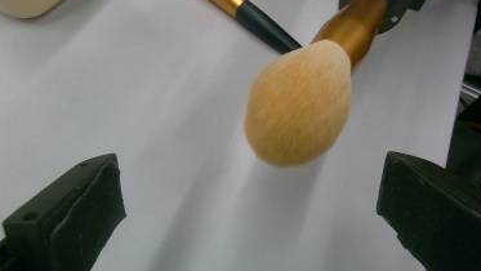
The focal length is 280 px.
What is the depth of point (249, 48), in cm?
22.3
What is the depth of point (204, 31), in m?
0.22
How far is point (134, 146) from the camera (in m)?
0.18
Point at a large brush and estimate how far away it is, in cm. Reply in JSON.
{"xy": [301, 92], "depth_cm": 11.2}
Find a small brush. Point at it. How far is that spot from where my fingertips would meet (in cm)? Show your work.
Where the fingertips would meet: pixel (247, 162), depth ≈ 11.2 cm
Small brush: pixel (270, 34), depth ≈ 21.7 cm
Forward = object depth - fingertip depth = 21.7 - 11.2 = 10.5 cm
Right of the fingertips ≈ 2.8 cm
Down from the fingertips ≈ -9.4 cm
Distance = √(forward² + right² + down²) = √(10.5² + 2.8² + (-9.4)²) = 14.4 cm
